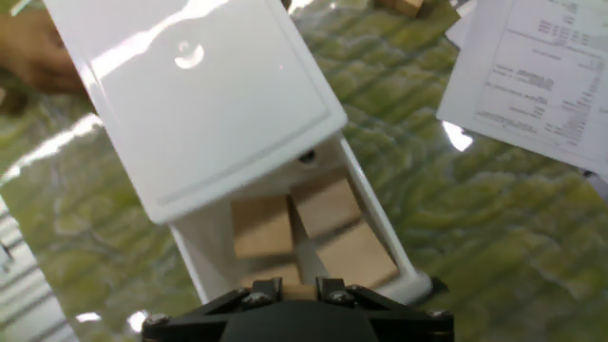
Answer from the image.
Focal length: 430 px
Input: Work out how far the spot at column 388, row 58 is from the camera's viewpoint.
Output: 527 millimeters
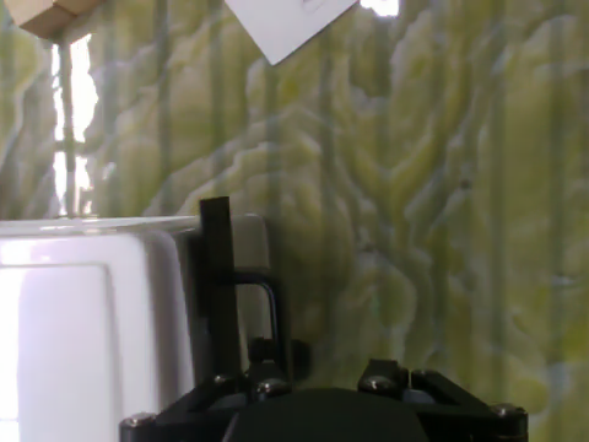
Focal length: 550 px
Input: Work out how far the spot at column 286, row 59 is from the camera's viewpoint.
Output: 392 millimeters
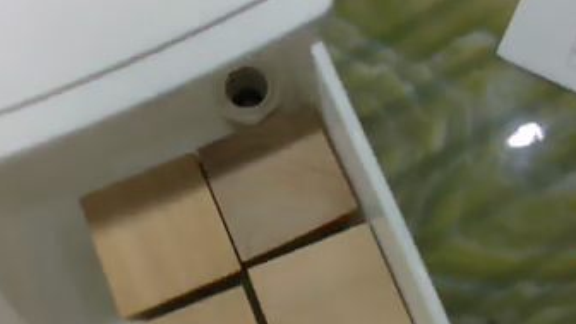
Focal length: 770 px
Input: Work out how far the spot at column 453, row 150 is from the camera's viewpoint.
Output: 467 millimeters
